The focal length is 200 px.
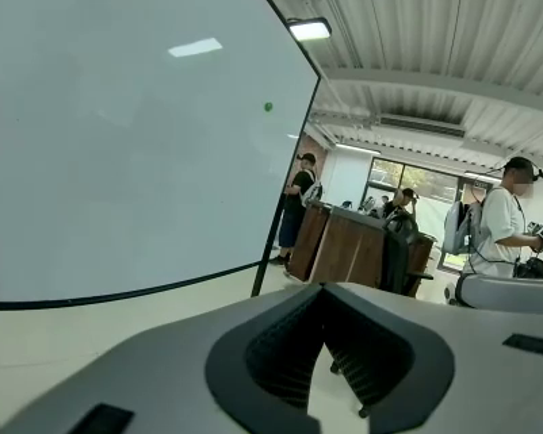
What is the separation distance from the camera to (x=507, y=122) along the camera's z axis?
59.34 inches

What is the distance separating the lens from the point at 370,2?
1.027 meters

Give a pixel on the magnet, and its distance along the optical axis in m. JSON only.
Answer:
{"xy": [268, 106], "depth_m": 0.638}

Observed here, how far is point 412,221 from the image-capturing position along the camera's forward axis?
37.68 inches

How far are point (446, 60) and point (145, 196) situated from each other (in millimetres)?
2706

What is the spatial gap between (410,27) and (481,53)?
0.801 metres

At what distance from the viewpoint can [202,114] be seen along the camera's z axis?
478mm

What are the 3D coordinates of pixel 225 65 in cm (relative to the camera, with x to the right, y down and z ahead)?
(-14.1, -38.5, 45.6)

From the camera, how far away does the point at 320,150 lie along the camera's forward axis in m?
4.694

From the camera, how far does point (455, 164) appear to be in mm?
3337

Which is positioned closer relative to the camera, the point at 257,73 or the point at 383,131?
the point at 257,73

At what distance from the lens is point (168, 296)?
1.933 m

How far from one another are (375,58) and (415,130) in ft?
4.627

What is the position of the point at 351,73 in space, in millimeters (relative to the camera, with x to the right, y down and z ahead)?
(980, -1894, 2130)

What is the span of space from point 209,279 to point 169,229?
25.6 centimetres

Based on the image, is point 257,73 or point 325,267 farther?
point 325,267

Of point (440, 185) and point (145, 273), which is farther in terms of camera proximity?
point (440, 185)

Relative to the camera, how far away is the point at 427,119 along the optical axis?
2359mm

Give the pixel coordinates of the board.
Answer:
[96, 106]
